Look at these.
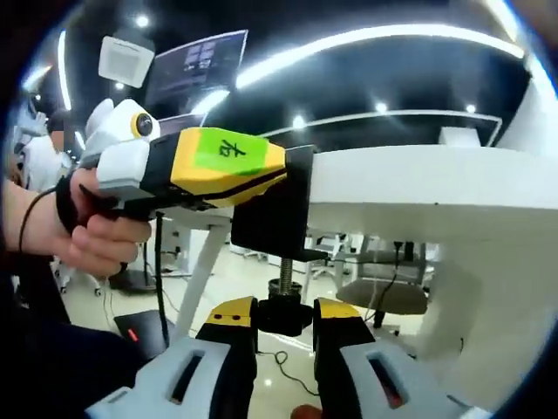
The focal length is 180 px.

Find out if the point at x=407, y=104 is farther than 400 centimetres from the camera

No.

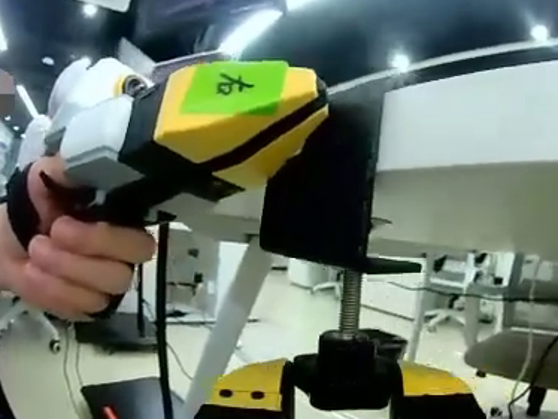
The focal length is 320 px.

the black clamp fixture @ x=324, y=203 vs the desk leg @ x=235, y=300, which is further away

The desk leg.

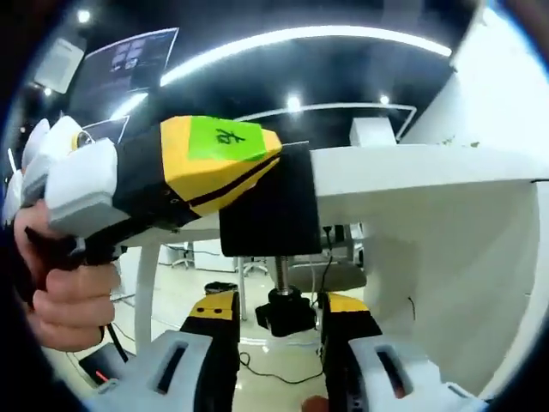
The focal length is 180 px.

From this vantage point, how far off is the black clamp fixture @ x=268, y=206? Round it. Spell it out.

Eight centimetres.

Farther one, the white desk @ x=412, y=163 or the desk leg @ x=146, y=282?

The desk leg.

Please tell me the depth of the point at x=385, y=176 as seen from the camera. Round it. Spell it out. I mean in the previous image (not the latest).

Eight centimetres.

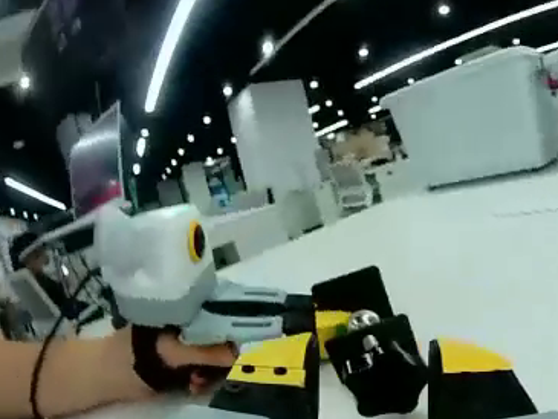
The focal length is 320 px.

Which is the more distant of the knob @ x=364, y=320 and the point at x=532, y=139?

The point at x=532, y=139.

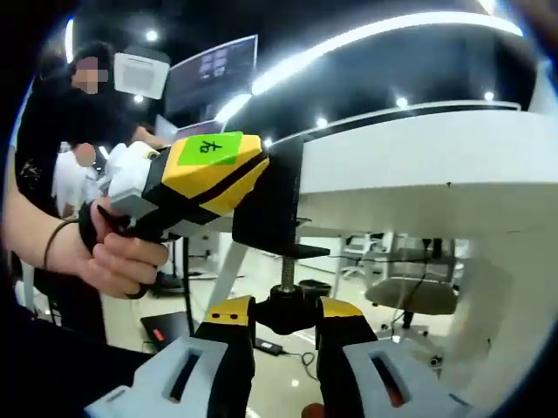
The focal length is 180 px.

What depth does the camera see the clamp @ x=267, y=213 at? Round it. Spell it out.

Eight centimetres.

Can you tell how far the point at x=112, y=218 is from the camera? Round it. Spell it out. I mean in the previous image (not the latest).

Nineteen centimetres.

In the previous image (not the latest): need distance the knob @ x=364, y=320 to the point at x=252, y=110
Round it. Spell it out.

Four hundred twenty-two centimetres.

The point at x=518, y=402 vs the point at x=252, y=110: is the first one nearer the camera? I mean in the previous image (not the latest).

Yes.

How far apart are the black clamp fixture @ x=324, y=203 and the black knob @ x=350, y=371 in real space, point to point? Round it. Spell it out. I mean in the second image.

Six centimetres.

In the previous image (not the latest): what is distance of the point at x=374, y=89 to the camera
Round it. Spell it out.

Four hundred fifty-nine centimetres.

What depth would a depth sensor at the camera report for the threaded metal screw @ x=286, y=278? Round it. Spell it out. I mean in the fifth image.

Ten centimetres.

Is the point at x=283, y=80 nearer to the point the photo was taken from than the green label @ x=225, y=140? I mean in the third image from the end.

No.

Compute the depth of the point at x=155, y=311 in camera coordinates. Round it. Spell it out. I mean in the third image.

One hundred sixteen centimetres.

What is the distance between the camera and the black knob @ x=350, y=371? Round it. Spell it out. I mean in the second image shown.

Nine centimetres.

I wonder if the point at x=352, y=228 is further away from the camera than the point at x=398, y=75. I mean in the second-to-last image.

No.

